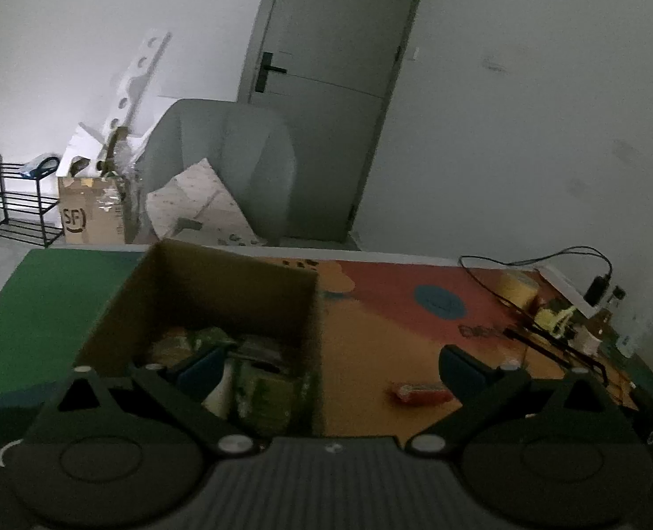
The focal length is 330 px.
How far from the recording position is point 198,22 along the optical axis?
50.26 inches

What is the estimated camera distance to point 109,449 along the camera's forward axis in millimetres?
48

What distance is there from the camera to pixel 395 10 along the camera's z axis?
1.49 meters

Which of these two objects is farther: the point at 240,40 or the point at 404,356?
the point at 240,40

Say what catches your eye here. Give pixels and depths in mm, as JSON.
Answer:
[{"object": "open cardboard box", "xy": [212, 283], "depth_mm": 288}]

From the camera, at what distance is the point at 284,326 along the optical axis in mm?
311

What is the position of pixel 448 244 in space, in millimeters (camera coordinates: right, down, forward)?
(511, -88, 1316)

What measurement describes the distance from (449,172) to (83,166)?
1.76 meters

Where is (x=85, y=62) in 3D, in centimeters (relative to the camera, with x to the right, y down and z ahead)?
(-129.0, -108.6, 114.6)

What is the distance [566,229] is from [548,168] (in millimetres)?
212

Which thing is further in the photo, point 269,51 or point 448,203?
point 269,51

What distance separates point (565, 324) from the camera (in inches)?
18.29

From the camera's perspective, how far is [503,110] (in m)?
1.01

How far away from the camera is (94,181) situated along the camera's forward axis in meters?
1.27

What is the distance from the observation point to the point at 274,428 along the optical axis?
0.20m

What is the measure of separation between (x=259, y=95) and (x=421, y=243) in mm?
1161

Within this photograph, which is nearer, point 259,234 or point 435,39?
point 259,234

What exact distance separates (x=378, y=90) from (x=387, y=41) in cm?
32.7
